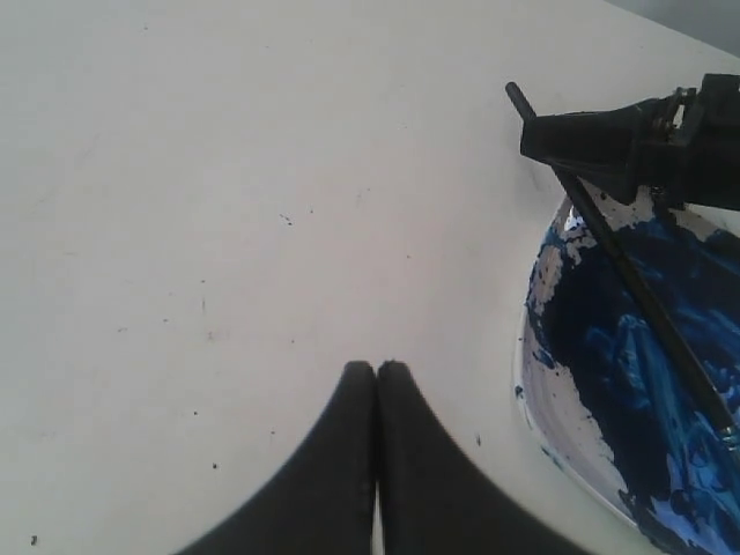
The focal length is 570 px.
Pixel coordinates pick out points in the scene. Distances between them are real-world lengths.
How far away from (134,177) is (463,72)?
271 mm

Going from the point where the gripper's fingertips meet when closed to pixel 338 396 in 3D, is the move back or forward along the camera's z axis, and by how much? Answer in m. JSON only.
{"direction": "back", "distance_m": 0.021}

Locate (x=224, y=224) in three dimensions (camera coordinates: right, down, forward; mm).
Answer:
(-74, -14, 293)

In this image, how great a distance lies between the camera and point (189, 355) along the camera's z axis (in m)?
0.246

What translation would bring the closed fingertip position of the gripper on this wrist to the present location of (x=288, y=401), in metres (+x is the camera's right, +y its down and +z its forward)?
(-0.037, 0.033, 0.126)

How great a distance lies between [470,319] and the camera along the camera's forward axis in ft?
0.988

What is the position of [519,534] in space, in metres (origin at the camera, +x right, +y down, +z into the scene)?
(0.016, 0.031, 0.062)

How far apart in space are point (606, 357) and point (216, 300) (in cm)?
20.1

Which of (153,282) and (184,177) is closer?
(153,282)

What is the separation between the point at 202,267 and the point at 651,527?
0.226 meters

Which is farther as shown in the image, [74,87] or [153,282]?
[74,87]

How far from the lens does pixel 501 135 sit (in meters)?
0.414

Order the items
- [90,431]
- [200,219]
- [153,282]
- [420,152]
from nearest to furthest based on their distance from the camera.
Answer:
[90,431]
[153,282]
[200,219]
[420,152]

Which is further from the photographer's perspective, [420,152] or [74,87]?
[420,152]

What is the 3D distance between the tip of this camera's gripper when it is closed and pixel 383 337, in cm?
16.0

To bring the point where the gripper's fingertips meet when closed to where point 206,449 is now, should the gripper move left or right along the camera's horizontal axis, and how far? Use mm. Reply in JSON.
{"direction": "left", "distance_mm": 66}

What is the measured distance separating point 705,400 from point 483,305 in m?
0.120

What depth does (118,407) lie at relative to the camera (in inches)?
8.86

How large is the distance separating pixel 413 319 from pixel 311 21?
0.263 metres

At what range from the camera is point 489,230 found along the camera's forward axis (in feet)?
1.141

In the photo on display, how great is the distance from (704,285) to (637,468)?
0.160 meters

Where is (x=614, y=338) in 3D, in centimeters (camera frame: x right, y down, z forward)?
(13.3, 4.7, 31.2)

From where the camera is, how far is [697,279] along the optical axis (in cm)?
36.7

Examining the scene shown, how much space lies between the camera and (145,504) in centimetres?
20.7

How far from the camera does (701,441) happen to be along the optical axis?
28.4 centimetres

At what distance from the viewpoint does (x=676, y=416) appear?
11.36 inches

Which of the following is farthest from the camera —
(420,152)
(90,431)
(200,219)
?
(420,152)
